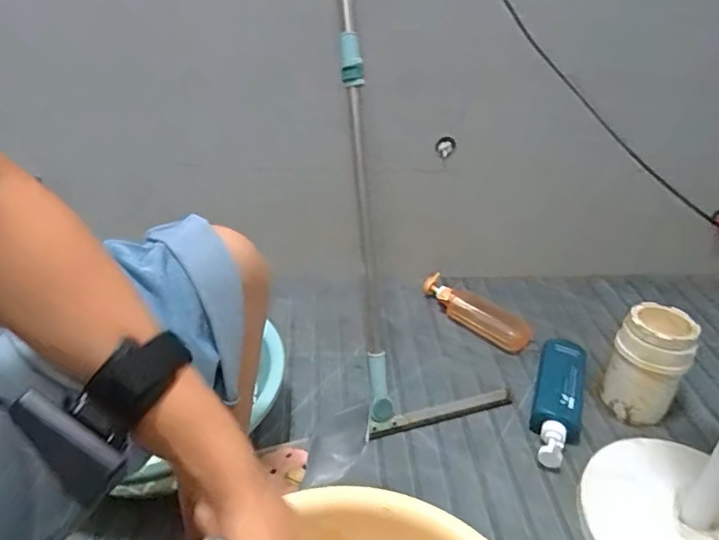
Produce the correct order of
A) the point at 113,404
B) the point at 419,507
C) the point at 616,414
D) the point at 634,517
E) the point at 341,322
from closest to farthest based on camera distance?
the point at 113,404 < the point at 419,507 < the point at 634,517 < the point at 616,414 < the point at 341,322

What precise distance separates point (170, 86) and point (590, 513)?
102.2 centimetres

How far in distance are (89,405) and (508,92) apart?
0.73 m

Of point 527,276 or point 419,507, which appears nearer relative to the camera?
point 419,507

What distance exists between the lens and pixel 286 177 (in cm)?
110.6

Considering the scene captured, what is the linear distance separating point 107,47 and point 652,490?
1184 millimetres

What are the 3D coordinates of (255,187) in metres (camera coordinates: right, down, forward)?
(-0.222, -0.176, 1.138)

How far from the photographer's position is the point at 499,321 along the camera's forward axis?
3.495 ft

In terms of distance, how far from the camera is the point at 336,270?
117.6cm

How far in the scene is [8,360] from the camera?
1.323ft

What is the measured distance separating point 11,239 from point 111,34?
0.86 metres

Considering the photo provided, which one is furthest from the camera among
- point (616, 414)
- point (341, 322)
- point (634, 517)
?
point (341, 322)

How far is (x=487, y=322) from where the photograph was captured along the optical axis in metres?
1.07

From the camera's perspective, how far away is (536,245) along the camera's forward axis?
108.0 centimetres

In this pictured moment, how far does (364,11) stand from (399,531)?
35.91 inches

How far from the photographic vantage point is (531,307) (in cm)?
114.8

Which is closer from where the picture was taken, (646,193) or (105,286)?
(105,286)

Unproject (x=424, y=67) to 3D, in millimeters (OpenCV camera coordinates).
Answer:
(119, -370, 976)

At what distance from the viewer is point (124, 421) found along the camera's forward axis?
30.3 centimetres

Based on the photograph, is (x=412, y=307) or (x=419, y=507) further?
(x=412, y=307)

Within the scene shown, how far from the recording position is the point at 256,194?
114.8 cm

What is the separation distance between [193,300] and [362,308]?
67.3cm

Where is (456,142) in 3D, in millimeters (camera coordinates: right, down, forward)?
(187, -246, 1033)
